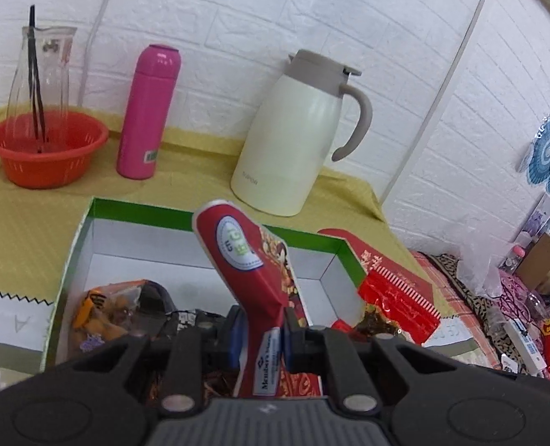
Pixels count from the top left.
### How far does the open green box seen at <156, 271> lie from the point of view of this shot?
29.8 cm.

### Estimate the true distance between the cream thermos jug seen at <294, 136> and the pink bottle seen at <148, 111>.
21.2 cm.

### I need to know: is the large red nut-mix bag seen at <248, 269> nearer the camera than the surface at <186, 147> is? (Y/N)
Y.

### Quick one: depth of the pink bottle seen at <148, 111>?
38.7 cm.

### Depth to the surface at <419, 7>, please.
45.4 cm.

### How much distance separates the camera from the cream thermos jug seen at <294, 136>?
44.0 cm.

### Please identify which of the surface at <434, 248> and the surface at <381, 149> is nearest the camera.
The surface at <381, 149>.

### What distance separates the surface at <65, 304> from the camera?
16.9 cm.

